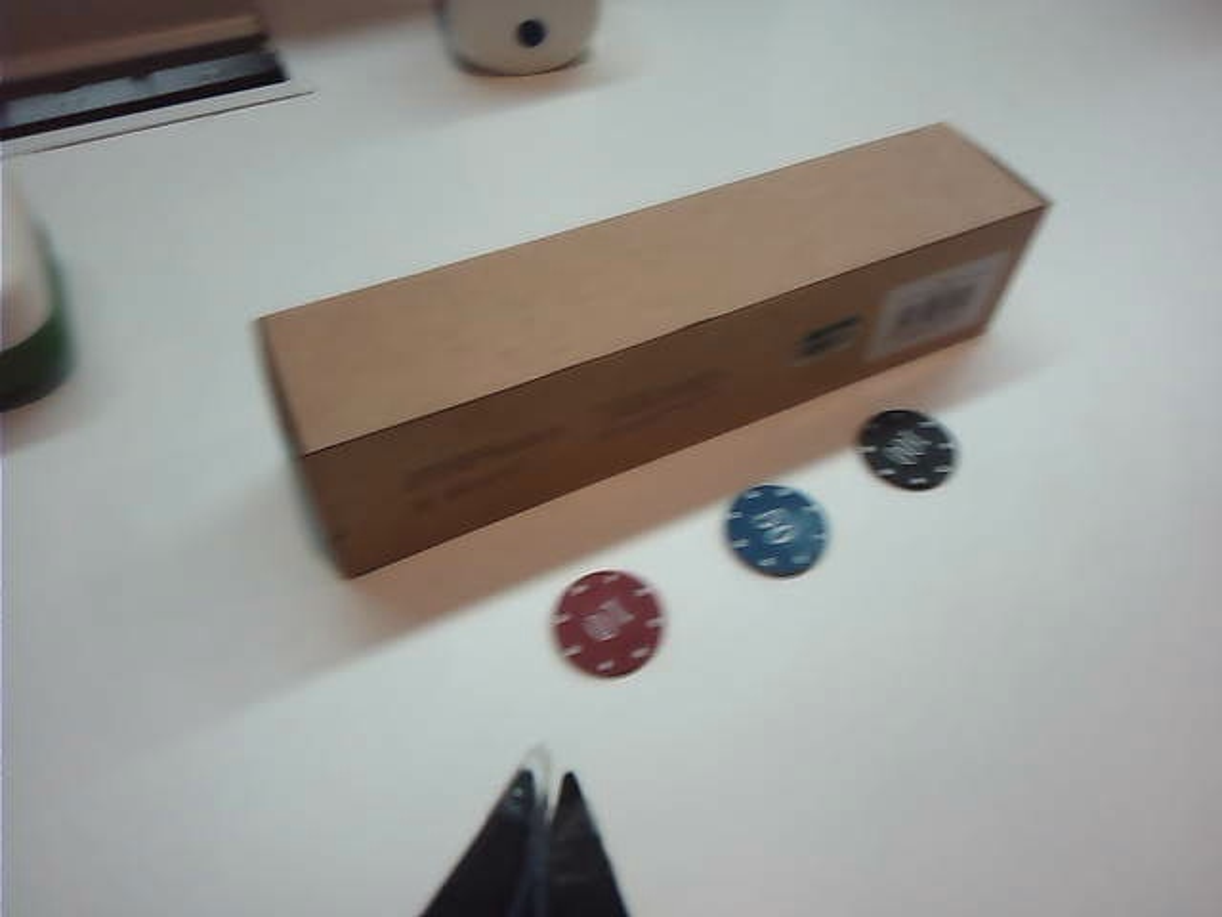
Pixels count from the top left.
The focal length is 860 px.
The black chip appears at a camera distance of 0.349 metres.
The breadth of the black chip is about 0.040 metres.
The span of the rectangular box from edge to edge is 0.091 metres.
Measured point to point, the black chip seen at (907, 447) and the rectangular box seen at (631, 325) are 0.132 metres apart.
